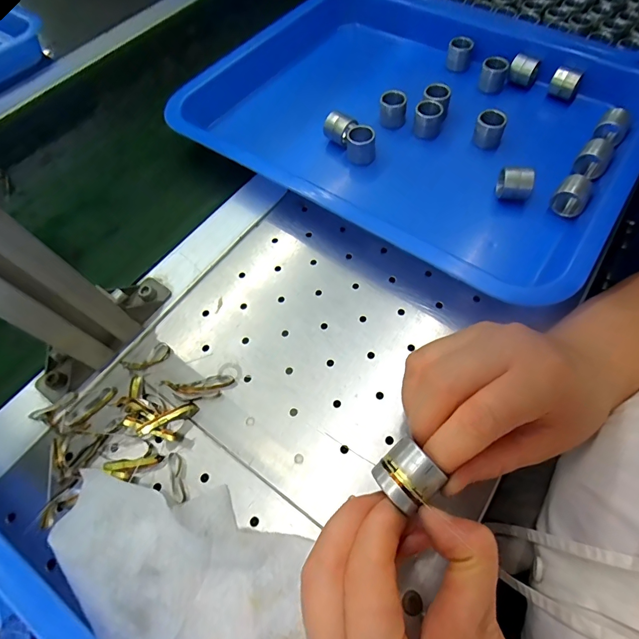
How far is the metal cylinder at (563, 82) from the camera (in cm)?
39.6
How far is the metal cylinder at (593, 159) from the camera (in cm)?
33.5
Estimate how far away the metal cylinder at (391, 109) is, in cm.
37.8
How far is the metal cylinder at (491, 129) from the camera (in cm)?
36.0
